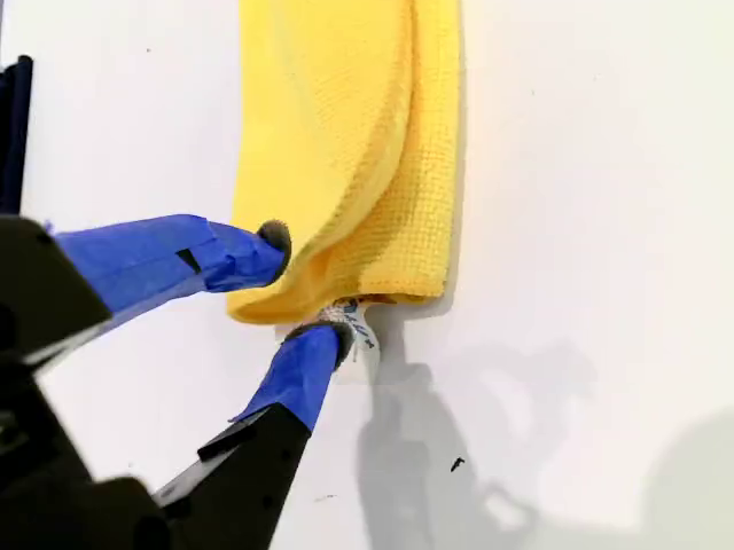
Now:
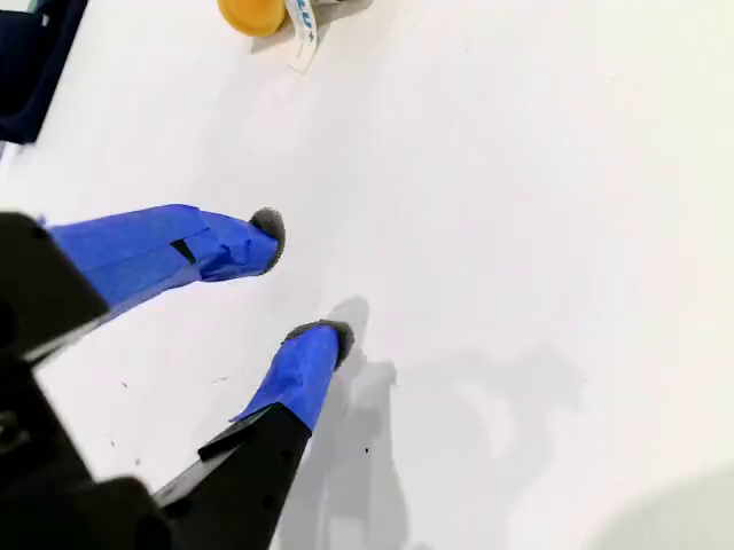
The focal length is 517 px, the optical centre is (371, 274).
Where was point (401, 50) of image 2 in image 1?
[469, 119]
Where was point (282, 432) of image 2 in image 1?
on the gripper
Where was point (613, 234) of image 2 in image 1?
out of view
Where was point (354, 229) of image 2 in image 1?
[469, 322]
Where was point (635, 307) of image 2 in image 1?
out of view
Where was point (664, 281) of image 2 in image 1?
out of view
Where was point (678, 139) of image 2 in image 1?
out of view
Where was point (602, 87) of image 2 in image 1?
out of view
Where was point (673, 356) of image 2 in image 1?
out of view
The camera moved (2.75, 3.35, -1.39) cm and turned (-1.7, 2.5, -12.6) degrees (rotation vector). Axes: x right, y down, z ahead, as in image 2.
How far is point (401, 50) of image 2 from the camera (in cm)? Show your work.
In image 1: (469, 119)
Lens distortion: small
Without the rotation = (469, 119) rotated by (1.7, -2.5, 12.6) degrees = (480, 126)
Shift in x = 480 - 401 = 79 px
Pixels from centre = 480 - 371 = 109 px
Depth = (focal length * move right - pixels from centre * move ahead) / shift = (517 * 2.75 - 109 * (-1.39)) / 79 = (1421.75 - (-151.51)) / 79 = 1573.26 / 79 = 19.9 cm
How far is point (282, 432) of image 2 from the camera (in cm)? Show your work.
In image 1: it moves with the camera, so can't triangulate
Depth ~ 9.7 cm
